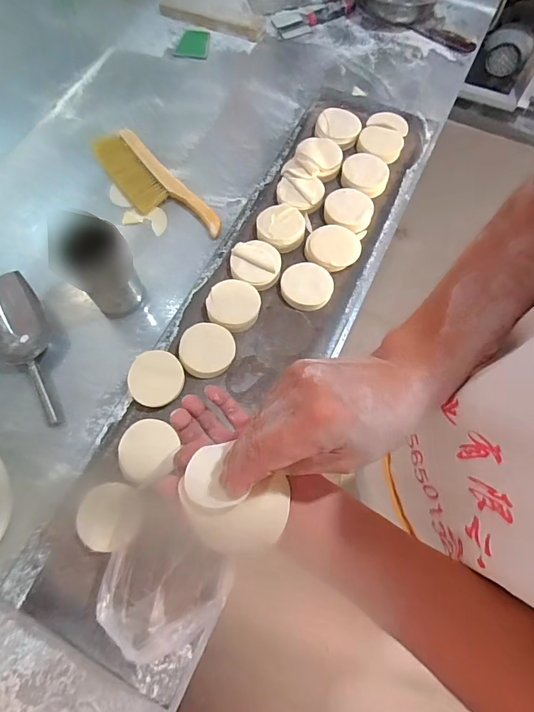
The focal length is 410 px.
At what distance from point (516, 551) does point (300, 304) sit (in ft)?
1.632

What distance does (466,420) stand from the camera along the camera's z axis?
305 mm

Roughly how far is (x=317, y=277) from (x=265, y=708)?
119.2 cm

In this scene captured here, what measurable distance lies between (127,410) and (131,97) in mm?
730

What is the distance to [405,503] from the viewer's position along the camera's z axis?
17.68 inches

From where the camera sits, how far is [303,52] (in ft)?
3.328

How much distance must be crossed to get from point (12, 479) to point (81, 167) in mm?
605

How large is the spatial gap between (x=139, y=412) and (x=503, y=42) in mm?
2504

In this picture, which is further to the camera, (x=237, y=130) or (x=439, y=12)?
(x=439, y=12)

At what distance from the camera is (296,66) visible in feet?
3.241

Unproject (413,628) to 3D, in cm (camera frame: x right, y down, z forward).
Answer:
(10.6, 19.7, 31.5)

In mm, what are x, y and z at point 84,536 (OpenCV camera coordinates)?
(-246, 242, 564)

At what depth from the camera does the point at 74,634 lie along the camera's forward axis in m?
0.555

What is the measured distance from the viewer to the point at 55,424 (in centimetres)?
65.8

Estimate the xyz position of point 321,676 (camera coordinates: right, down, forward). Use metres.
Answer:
(0.151, 0.896, 1.213)

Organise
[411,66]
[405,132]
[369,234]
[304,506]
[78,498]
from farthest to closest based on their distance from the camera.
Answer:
[411,66] > [405,132] > [369,234] > [78,498] > [304,506]

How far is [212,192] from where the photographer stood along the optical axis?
826 millimetres

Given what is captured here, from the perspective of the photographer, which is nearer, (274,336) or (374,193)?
(274,336)

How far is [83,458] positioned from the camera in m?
0.636

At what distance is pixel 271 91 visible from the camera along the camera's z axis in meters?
0.944

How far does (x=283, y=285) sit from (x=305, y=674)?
3.693 ft

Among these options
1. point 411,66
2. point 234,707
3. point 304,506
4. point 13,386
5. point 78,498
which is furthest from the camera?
point 234,707

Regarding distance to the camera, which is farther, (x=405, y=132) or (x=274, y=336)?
(x=405, y=132)
